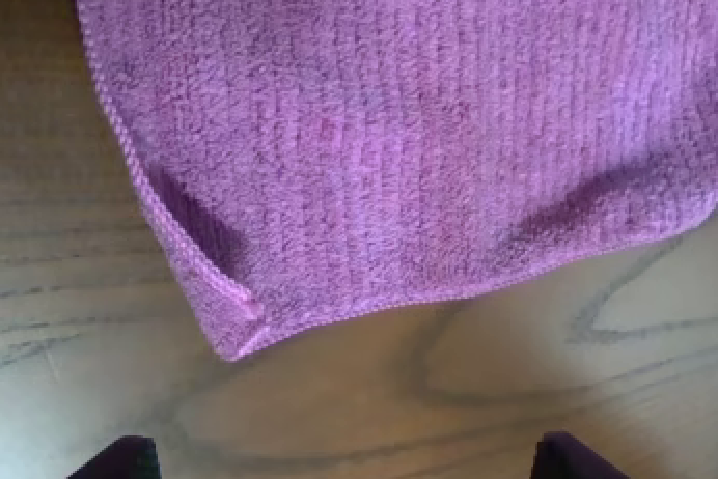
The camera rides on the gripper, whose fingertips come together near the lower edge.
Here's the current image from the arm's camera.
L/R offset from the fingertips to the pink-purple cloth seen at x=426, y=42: right 0.030 metres
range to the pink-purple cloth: 0.217 metres
